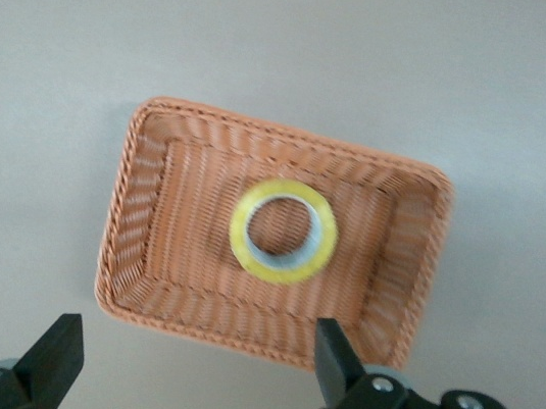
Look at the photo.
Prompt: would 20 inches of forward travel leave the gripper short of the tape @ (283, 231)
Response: No.

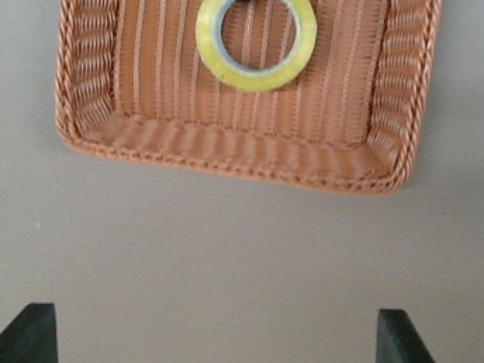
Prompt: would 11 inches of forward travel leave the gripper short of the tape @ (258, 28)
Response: Yes.

